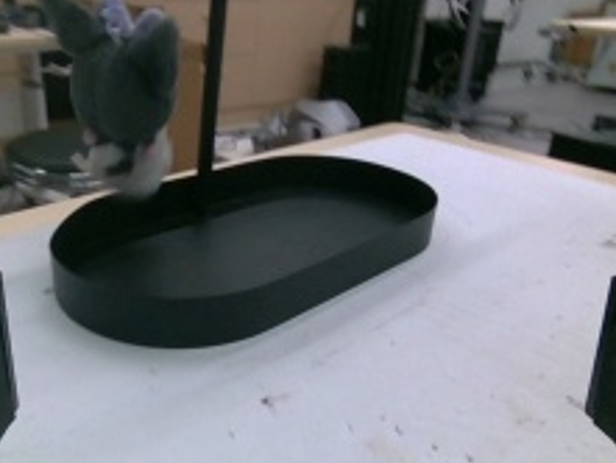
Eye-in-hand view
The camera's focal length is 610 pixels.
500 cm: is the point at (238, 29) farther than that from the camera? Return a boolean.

false

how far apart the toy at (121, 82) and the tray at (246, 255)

14.5 cm

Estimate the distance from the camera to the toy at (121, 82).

34.2 cm

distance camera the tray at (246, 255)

42.3 cm

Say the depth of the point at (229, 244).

44.1 cm

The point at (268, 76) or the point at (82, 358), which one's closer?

the point at (82, 358)

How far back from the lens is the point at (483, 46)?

421.2 cm

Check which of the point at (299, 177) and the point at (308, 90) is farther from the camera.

the point at (308, 90)

